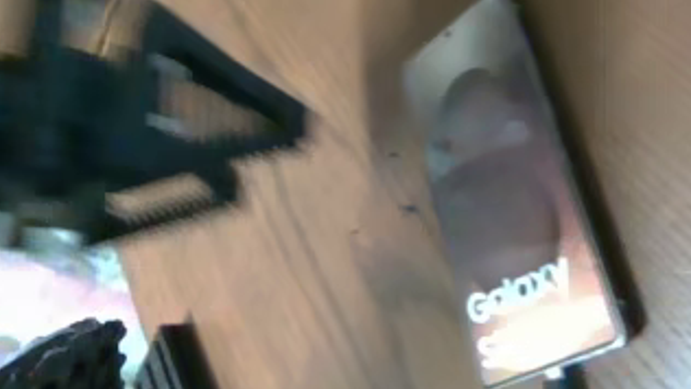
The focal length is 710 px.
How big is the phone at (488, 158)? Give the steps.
True size: about 15.7 cm
Edges: (446, 31), (558, 366)
Size in the image = sqrt((558 - 446)^2 + (366 - 31)^2) = 353 px
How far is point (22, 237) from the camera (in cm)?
26.3
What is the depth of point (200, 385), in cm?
47.0
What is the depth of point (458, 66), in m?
0.331
